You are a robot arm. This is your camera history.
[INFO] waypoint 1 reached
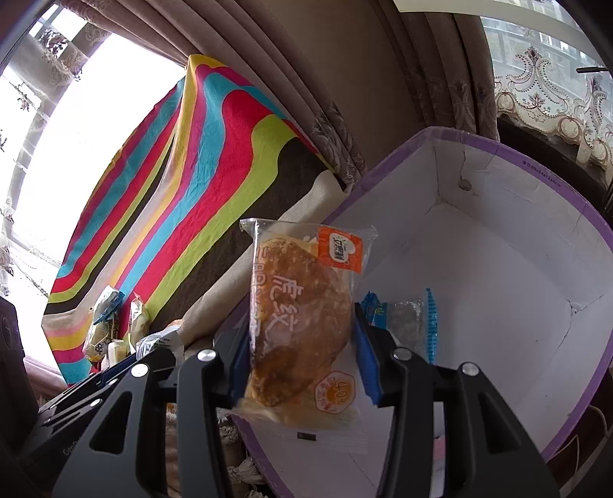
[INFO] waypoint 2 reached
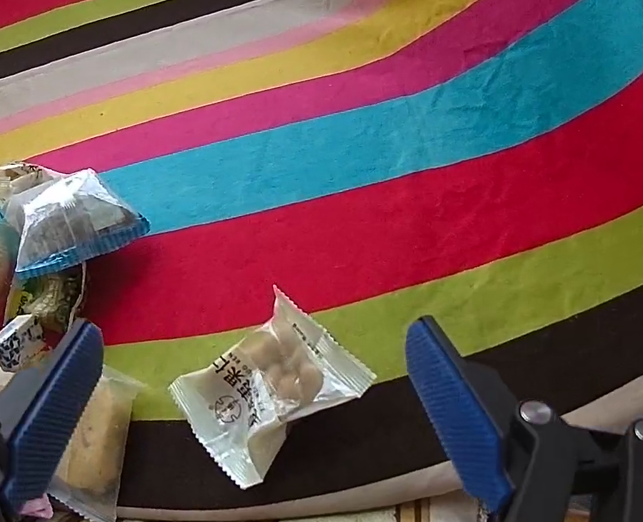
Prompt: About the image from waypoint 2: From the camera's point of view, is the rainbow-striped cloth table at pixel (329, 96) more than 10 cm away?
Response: Yes

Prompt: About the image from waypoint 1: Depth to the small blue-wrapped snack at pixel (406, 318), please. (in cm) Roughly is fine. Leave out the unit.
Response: 20

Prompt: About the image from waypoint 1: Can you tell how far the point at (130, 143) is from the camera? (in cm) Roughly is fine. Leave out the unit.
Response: 49

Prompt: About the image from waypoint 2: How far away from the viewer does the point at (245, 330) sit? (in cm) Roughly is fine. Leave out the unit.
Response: 22

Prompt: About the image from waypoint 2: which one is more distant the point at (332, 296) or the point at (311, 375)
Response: point at (332, 296)

